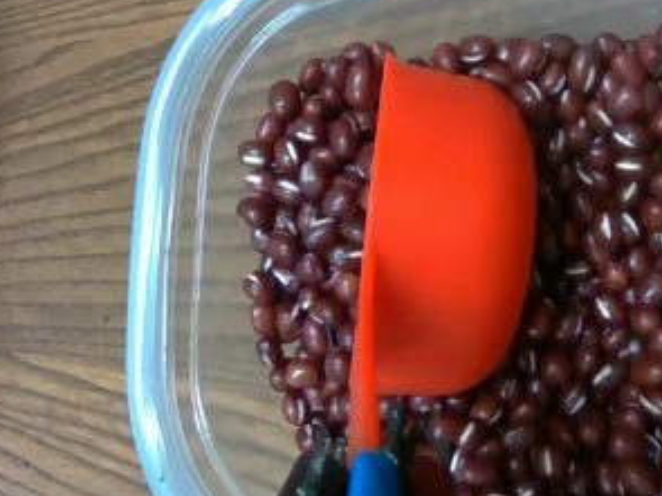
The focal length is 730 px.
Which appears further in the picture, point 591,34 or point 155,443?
point 591,34

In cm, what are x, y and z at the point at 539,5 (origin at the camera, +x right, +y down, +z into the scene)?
(5.0, -5.8, 16.9)

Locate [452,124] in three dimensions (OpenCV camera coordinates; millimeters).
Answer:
(20, -20, 118)

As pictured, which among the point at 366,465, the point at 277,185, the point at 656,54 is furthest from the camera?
the point at 277,185

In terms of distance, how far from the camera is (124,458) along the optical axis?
0.249 meters

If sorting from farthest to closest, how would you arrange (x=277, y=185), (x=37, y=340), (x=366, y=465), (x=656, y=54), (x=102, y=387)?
(x=37, y=340) → (x=102, y=387) → (x=277, y=185) → (x=656, y=54) → (x=366, y=465)

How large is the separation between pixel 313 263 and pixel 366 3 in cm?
5.2

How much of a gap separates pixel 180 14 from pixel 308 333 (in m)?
0.146

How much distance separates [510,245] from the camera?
11.7 centimetres

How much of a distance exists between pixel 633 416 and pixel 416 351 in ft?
0.144

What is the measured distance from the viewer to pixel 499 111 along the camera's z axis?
4.88 inches

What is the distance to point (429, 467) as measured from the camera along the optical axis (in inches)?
3.46

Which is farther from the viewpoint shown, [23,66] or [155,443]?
[23,66]

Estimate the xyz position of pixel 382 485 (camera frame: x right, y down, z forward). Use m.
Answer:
(0.006, 0.025, 0.077)

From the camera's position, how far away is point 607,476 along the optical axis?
0.127m

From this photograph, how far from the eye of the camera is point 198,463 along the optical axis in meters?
0.136

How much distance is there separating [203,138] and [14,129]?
0.190 meters

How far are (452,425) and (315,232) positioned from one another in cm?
4.6

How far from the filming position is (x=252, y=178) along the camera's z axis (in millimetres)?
154

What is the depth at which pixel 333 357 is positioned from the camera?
14.7 cm

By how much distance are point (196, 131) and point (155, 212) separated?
17mm

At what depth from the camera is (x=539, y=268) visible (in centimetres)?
13.8
